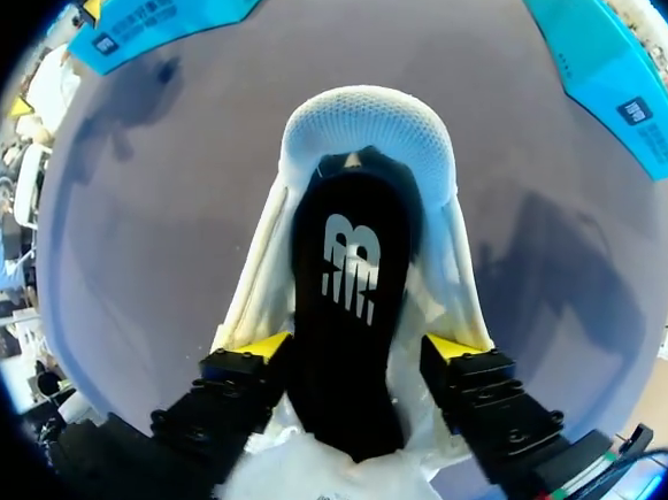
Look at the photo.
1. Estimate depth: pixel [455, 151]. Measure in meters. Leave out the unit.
0.160
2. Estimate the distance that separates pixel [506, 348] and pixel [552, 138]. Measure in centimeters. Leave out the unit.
21.6
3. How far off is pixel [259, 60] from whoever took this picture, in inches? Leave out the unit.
6.7
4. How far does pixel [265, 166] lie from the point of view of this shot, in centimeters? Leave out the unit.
17.1
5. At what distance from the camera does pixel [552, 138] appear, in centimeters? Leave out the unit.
15.0
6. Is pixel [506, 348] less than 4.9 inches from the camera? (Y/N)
N.
